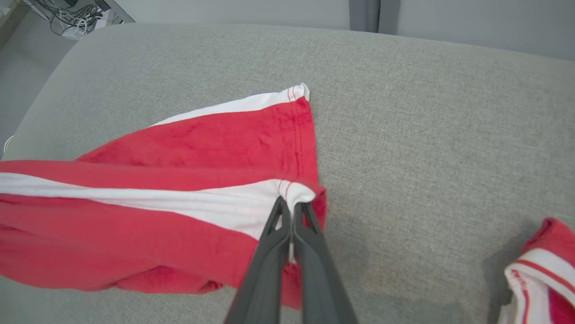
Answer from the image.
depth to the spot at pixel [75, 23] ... 1.223 m
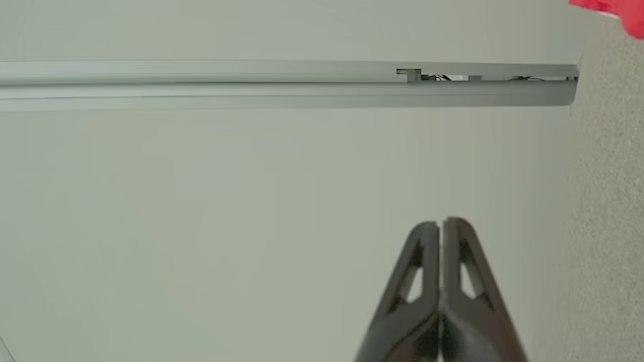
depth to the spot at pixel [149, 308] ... 0.944 m
